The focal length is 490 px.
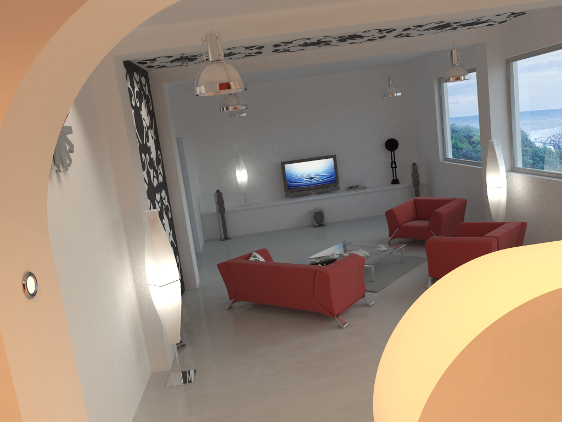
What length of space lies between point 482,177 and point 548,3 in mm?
4222

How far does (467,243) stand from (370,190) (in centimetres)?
562

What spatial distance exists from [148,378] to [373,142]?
8.67 meters

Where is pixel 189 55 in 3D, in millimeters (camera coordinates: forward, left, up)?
(6487, 1218, 2074)

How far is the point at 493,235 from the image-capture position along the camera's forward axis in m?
6.10

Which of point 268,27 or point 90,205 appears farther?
point 268,27

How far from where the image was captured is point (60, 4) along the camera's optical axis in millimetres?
1462

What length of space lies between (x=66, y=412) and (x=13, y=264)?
687 mm

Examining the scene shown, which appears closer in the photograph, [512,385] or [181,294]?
[512,385]

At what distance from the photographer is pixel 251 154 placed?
39.3 feet

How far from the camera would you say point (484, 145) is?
26.9ft

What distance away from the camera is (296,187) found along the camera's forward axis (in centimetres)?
1196

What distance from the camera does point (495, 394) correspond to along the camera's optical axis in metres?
1.77

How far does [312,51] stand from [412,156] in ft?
18.5

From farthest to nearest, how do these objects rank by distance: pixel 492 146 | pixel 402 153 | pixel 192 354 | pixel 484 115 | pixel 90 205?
pixel 402 153, pixel 484 115, pixel 492 146, pixel 192 354, pixel 90 205

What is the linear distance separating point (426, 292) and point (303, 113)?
397 inches

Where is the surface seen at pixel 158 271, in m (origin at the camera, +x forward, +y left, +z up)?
(4.69, 1.18, -0.58)

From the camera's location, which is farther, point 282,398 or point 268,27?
point 268,27

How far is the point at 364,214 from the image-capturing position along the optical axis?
465 inches

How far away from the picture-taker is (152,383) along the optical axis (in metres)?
5.01

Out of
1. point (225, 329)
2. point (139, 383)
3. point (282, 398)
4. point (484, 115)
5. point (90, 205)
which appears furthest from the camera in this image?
point (484, 115)

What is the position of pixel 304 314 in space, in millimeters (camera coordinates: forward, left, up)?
(6297, -309, -1338)

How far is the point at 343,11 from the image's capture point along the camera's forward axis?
15.7 feet
